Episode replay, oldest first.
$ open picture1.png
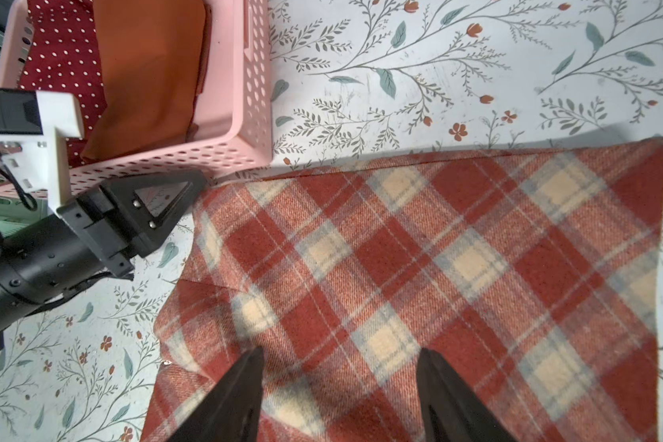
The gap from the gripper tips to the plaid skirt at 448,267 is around 7.3 inches.
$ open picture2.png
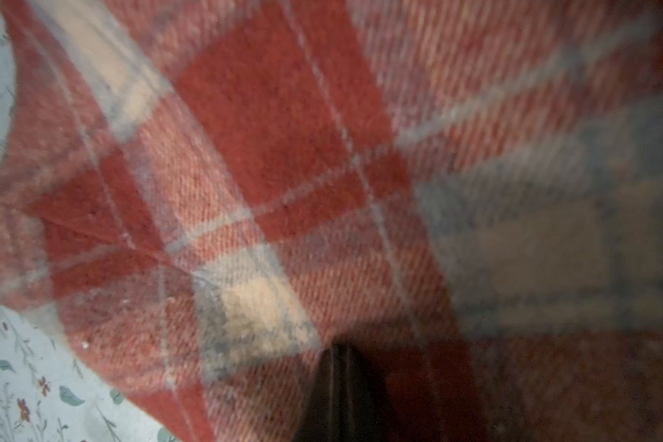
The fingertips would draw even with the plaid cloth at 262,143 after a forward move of 0.7 inches.
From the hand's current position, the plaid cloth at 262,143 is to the left.
